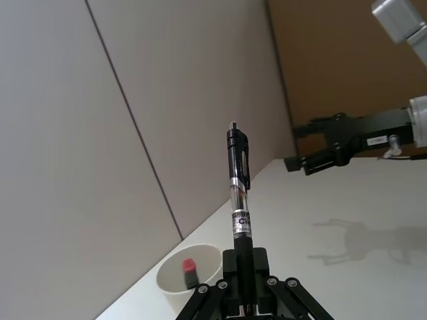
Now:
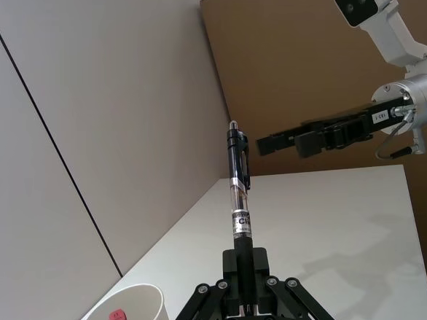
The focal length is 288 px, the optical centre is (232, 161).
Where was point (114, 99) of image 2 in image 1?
[181, 78]
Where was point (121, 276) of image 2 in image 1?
[182, 239]
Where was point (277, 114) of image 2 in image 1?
[336, 93]
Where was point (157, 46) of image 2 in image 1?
[220, 26]
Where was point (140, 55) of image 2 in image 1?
[206, 35]
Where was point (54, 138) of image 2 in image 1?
[132, 112]
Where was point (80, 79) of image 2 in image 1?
[154, 60]
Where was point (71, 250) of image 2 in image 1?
[144, 210]
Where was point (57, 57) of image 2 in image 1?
[136, 41]
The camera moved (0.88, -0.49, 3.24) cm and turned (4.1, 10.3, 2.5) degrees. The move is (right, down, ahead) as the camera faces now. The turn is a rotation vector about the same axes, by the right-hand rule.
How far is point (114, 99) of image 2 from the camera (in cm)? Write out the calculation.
In image 1: (181, 78)
Lens distortion: small
With the camera's turn undone = (181, 78) rotated by (-4.1, -10.3, -2.5) degrees = (123, 100)
Shift in x = 123 - 114 = 9 px, too small to triangulate
Estimated depth ≈ 57.2 cm
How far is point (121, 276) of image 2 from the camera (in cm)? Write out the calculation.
In image 1: (182, 239)
Lens distortion: small
With the camera's turn undone = (182, 239) rotated by (-4.1, -10.3, -2.5) degrees = (129, 270)
Shift in x = 129 - 121 = 8 px, too small to triangulate
Estimated depth ≈ 55.3 cm
